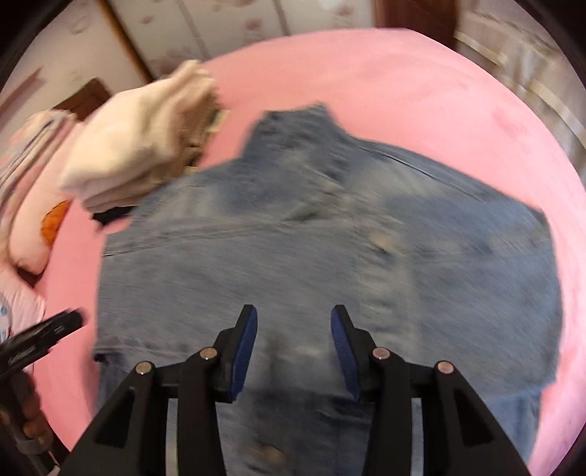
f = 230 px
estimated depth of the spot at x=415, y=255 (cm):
17.1
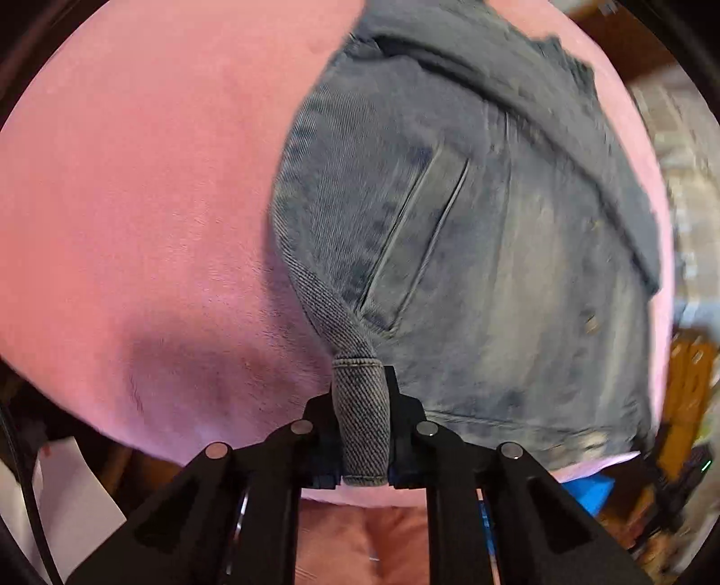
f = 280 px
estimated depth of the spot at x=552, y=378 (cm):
16.9
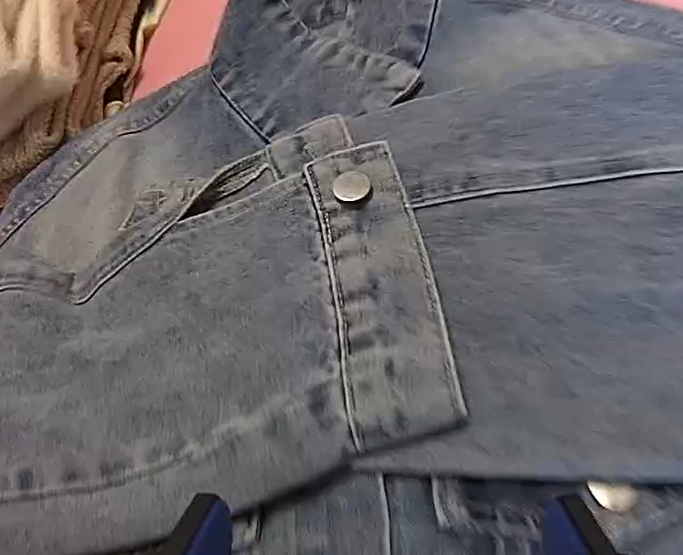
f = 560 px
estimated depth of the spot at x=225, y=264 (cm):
24.5
